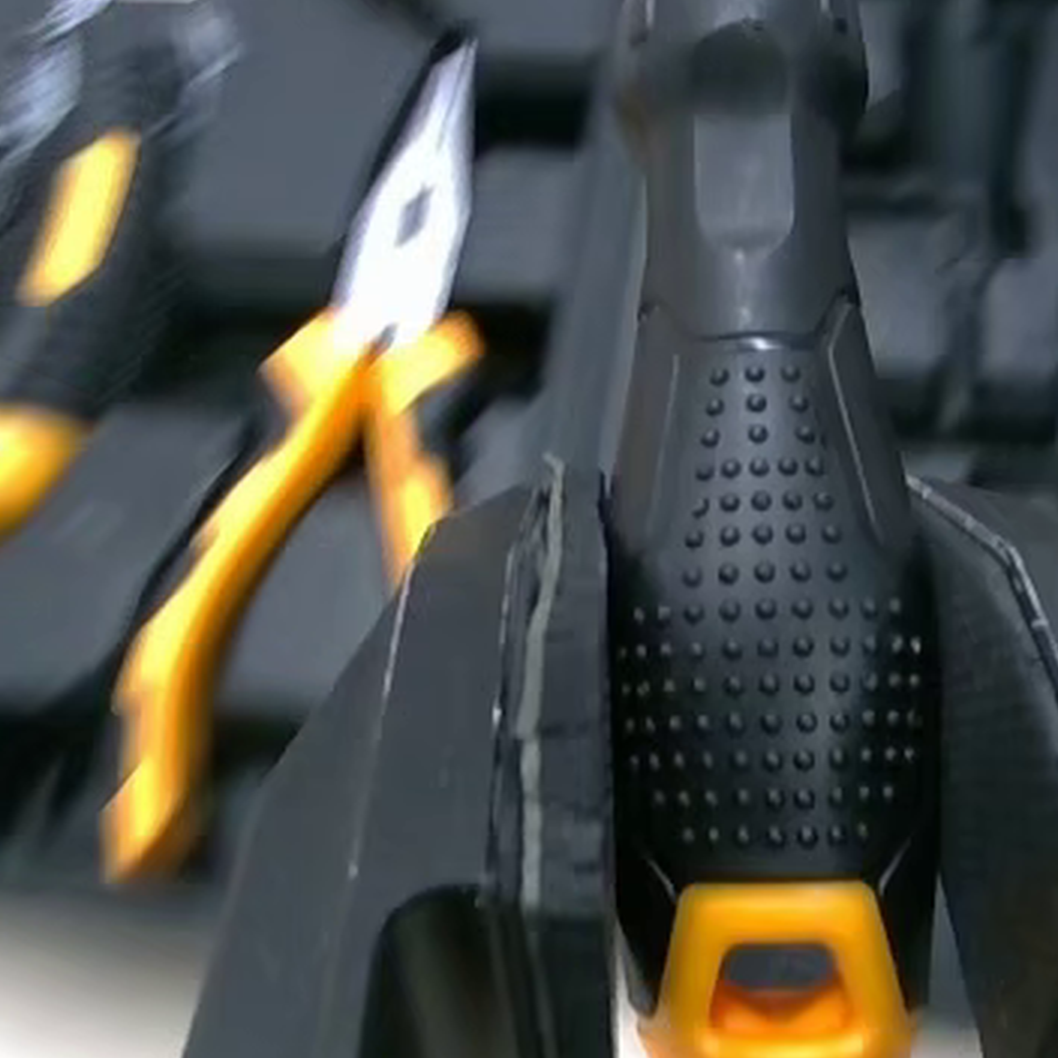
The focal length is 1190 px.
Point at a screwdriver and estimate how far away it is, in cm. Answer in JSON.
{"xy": [773, 623], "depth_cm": 7.6}
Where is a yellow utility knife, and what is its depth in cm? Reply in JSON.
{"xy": [353, 371], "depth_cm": 19.9}
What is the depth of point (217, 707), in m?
0.185
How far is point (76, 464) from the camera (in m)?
0.194
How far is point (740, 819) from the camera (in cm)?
7.5
